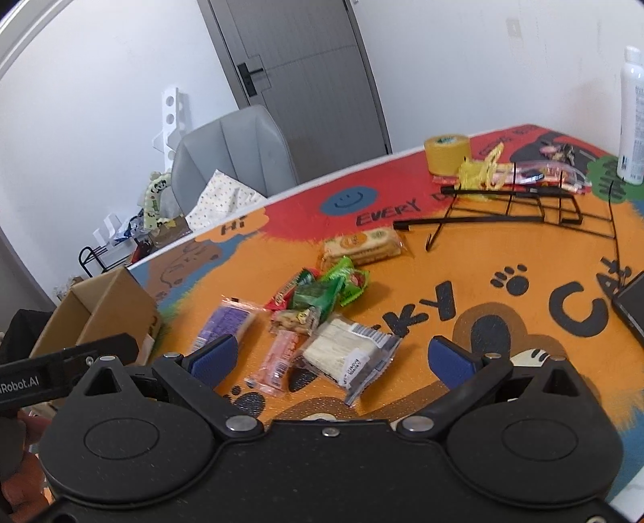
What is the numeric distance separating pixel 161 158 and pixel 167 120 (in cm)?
28.3

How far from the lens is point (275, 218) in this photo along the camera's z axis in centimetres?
51.0

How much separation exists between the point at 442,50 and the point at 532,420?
1.22 metres

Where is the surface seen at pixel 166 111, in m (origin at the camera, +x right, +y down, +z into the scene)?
(-1.022, -0.960, 1.495)

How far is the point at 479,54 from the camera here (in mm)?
678

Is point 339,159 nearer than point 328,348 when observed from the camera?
No

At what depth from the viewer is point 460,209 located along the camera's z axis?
1.213ft

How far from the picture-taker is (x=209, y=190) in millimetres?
1011

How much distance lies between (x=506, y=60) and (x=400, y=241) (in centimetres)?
73.0

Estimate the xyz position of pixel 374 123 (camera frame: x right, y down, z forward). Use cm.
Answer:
(30.1, -97.1, 188.7)

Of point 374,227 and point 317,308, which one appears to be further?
point 374,227

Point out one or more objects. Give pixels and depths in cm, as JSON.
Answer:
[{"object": "white wafer pack", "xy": [349, 354], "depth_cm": 21.8}]

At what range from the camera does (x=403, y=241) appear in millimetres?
354

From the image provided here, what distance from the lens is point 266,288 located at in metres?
0.36

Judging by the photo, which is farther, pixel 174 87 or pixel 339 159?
pixel 339 159

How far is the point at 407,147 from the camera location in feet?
5.50

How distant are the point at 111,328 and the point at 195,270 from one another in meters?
0.20

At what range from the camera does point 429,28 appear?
2.752 feet
